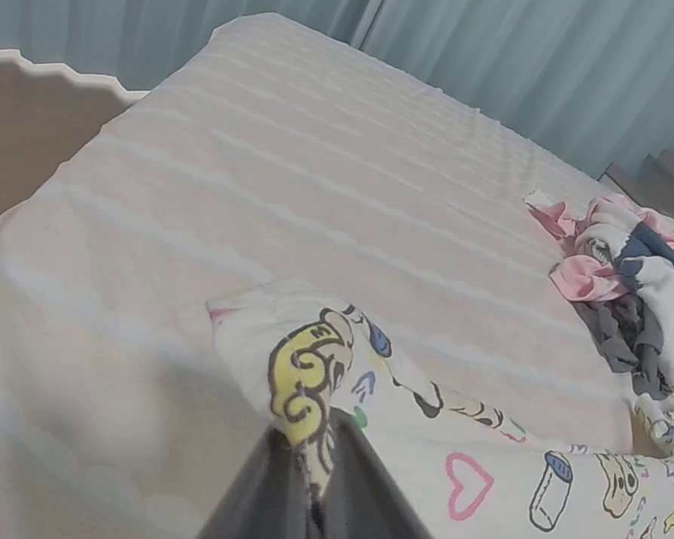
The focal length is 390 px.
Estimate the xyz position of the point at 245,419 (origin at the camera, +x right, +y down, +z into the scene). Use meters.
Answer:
(-0.045, 0.077, 0.191)

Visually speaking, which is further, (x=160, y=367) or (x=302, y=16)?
(x=302, y=16)

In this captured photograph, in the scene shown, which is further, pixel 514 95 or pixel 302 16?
pixel 514 95

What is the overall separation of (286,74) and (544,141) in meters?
1.20

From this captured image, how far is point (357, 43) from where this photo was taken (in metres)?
1.02

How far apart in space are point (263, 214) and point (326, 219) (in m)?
0.06

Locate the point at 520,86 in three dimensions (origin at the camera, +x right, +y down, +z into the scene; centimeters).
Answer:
(64.5, -61.0, 118.2)

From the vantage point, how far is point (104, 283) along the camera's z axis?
0.662ft

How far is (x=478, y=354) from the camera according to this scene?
303mm

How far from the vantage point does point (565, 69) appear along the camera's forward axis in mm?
1144

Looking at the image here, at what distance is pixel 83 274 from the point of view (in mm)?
199

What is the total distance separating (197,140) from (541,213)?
53.1cm

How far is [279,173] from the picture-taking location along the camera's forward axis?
1.181 ft

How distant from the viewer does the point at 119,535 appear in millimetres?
129

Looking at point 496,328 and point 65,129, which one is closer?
point 496,328

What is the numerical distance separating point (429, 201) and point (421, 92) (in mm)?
545

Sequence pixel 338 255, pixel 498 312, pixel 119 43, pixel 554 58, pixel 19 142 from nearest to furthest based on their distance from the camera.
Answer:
pixel 338 255
pixel 498 312
pixel 19 142
pixel 119 43
pixel 554 58

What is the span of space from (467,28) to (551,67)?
35.9 cm

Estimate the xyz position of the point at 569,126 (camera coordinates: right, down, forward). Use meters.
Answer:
(0.911, -0.522, 1.320)

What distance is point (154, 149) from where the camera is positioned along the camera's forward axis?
303 millimetres

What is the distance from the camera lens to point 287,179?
358 millimetres

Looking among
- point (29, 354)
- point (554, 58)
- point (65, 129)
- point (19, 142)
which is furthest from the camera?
point (554, 58)

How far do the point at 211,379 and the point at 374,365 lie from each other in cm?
12.3
